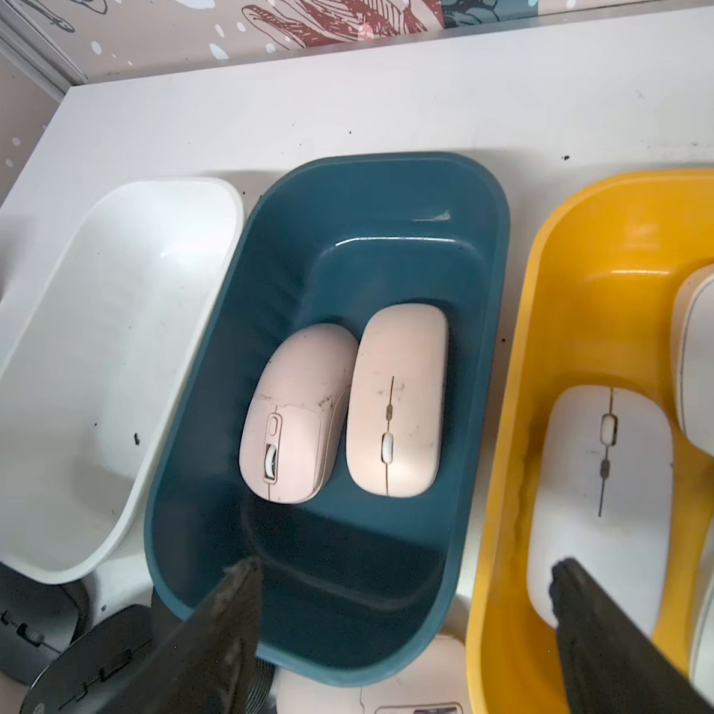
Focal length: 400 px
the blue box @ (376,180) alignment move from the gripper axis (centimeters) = left by 2.1, up by 6.3
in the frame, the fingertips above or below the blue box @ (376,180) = below
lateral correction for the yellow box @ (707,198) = right
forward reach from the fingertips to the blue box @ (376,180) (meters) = 0.210
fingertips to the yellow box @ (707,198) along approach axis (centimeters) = 13.8
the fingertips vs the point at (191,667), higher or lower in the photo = higher
